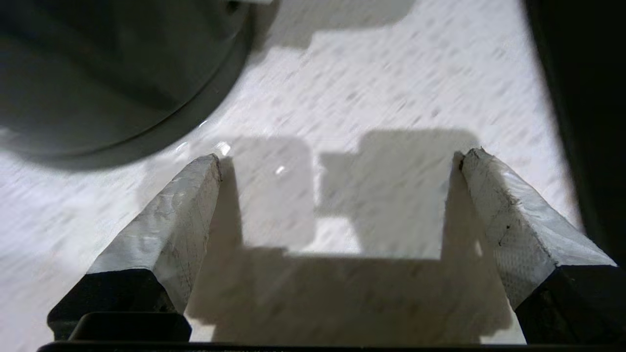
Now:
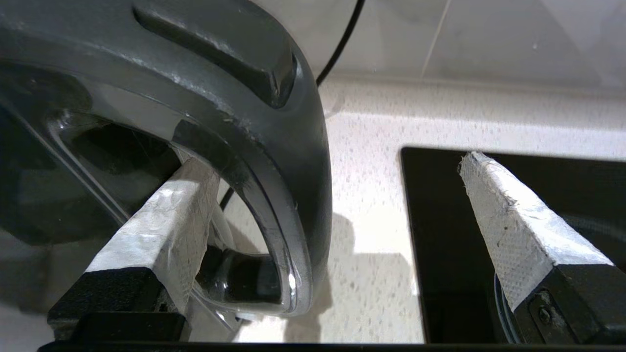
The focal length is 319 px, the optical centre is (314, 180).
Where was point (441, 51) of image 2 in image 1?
out of view
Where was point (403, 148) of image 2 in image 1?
out of view
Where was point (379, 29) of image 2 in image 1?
out of view
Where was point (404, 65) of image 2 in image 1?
out of view
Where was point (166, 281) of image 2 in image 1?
on the gripper
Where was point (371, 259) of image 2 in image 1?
out of view
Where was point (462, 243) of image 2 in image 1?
out of view
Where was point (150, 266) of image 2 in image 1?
on the gripper
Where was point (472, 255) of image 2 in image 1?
out of view
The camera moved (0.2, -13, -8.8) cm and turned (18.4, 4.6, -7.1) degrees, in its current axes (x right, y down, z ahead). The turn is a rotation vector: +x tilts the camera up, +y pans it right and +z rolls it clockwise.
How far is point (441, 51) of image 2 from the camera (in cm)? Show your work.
Same point in image 1: out of view, so can't triangulate
Depth ≈ 33.2 cm
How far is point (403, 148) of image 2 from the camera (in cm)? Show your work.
Same point in image 1: out of view, so can't triangulate
Depth ≈ 34.7 cm
